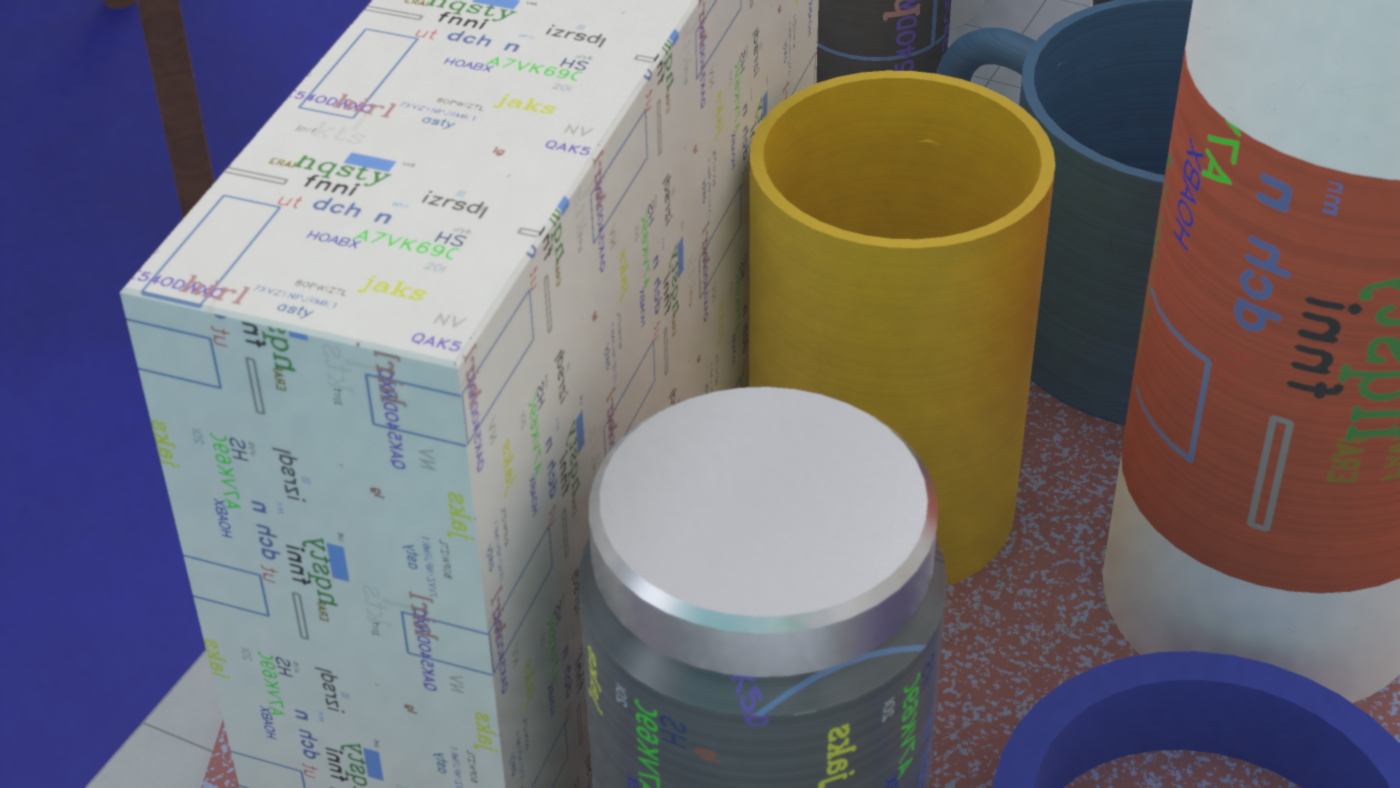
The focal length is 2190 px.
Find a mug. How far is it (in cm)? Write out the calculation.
Location: (907, 300)
Edges: (749, 307), (1034, 340)
Size in the image = sqrt((1034 - 749)^2 + (340 - 307)^2) = 287 px
Real size ≈ 6.5 cm
Depth = focal length * real size / size in the image = 2190 * 6.5 / 287 = 49.6 cm
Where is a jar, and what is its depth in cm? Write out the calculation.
Location: (762, 599)
Edges: (579, 587), (946, 587)
Size in the image = 946 - 579 = 367 px
Real size ≈ 6.6 cm
Depth = focal length * real size / size in the image = 2190 * 6.6 / 367 = 39.4 cm
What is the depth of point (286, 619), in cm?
40.9
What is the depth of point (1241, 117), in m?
0.413
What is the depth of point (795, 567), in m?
0.375
